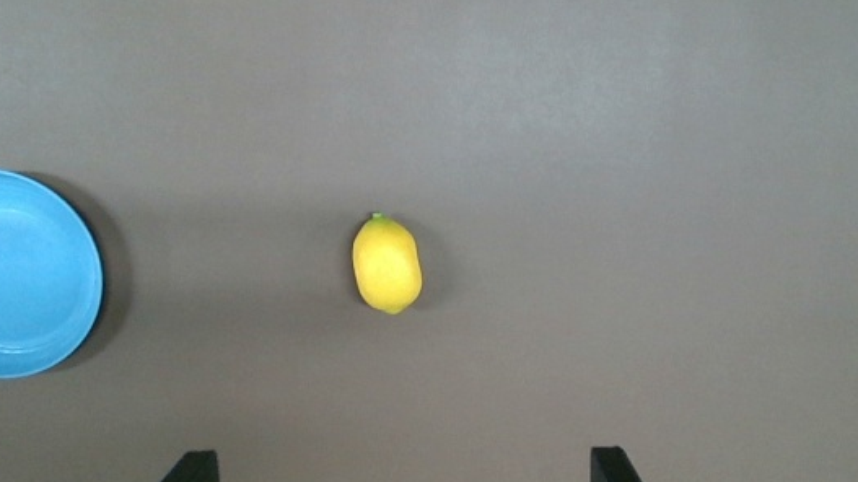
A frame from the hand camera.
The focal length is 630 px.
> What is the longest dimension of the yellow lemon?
91 mm
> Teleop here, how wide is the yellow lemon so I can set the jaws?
60 mm
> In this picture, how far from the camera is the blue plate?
586 mm
